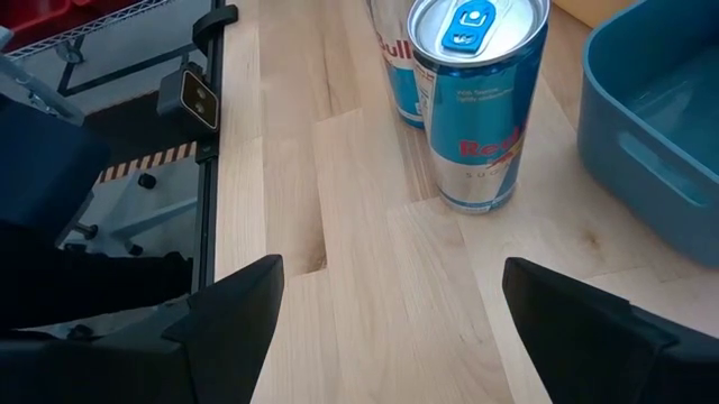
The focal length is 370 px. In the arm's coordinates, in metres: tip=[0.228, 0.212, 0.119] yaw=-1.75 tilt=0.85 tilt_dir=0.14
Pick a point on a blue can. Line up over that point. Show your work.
Blue can: at (478, 38)
Where the gripper would land: (447, 321)
Error right in the image ≈ 0.034 m
Error up in the image ≈ 0.085 m
Image right, in the arm's axes = (cos(yaw), sin(yaw)) = (cos(-1.75), sin(-1.75)) = (-0.178, -0.984)
Image up, in the arm's axes = (-sin(yaw), cos(yaw)) = (0.984, -0.178)
Move = error right * image right + error up * image up = 0.034 * (-0.178, -0.984) + 0.085 * (0.984, -0.178) = (0.078, -0.049) m
New position = tip + move = (0.228, 0.212) + (0.078, -0.049) = (0.306, 0.163) m
Length of the move = sqrt(0.078^2 + (-0.049)^2) = 0.092 m
Lined up to begin with (within 0.02 m)? 0.092 >= 0.02, so no
